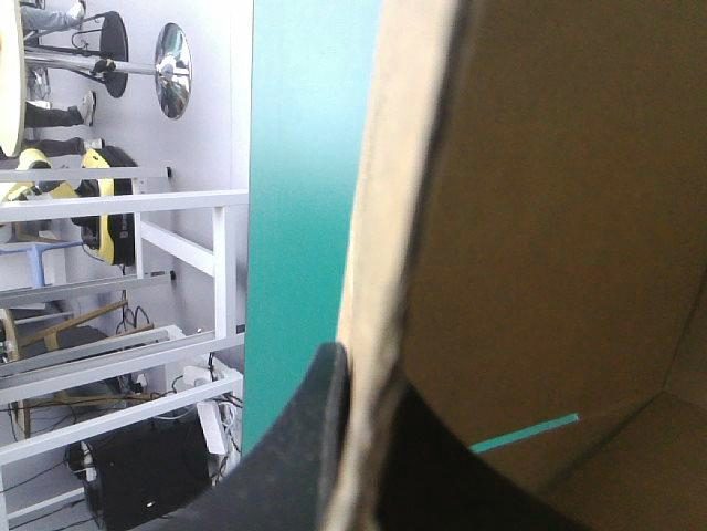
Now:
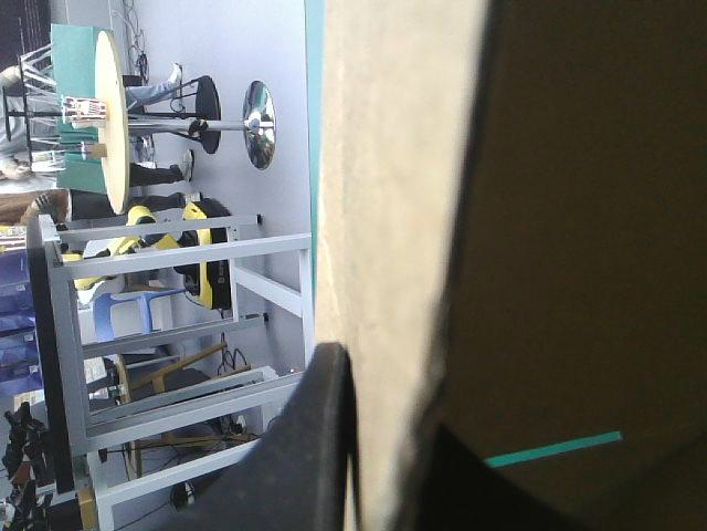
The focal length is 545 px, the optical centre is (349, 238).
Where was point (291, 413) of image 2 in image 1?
on the gripper
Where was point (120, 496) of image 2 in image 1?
[12, 455]
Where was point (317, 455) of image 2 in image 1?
on the gripper
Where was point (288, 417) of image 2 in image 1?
on the gripper
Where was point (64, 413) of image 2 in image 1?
out of view
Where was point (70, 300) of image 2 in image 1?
out of view
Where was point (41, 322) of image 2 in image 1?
out of view
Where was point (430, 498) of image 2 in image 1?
on the gripper
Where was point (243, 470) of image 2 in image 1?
on the gripper
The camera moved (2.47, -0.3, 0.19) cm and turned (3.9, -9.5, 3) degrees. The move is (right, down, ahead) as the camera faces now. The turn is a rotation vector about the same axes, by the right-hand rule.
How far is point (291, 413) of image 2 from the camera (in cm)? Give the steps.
Match in image 1: it moves with the camera, so can't triangulate
Estimated depth ≈ 8.7 cm
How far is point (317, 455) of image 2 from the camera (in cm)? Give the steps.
Match in image 1: it moves with the camera, so can't triangulate
Estimated depth ≈ 7.5 cm
